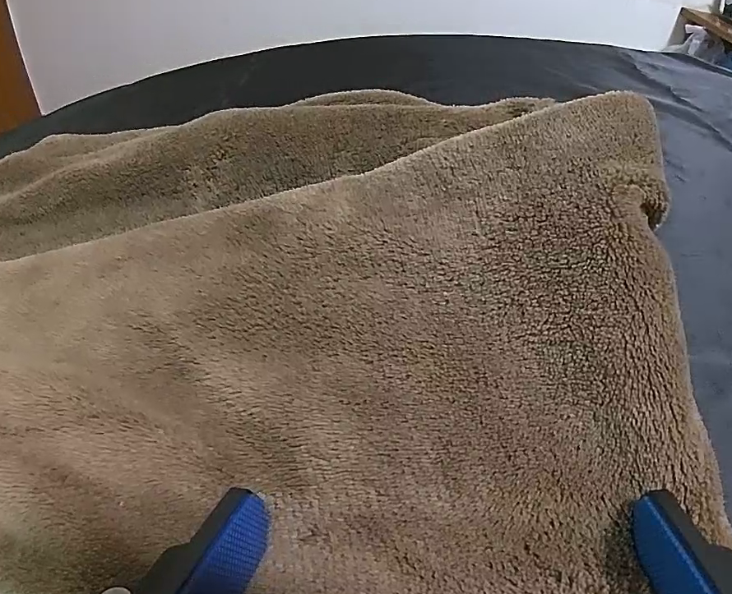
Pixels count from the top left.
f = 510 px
> Depth-wise, the brown fleece garment near x=359, y=351 or pixel x=332, y=194: which comes first?
the brown fleece garment near x=359, y=351
> How far into the scene is pixel x=369, y=255, counting from the camera?
around 15.5 centimetres
> Depth comparison between pixel x=168, y=364 and pixel x=218, y=191: which is farther?
pixel x=218, y=191
> I want to know how far pixel x=332, y=194 is from the brown fleece garment near x=359, y=351.
around 6.1 centimetres
> What's the camera depth reading for pixel x=461, y=338?
around 13.5 centimetres
> How far from the camera would you say pixel x=375, y=194 is?
around 16.9 centimetres
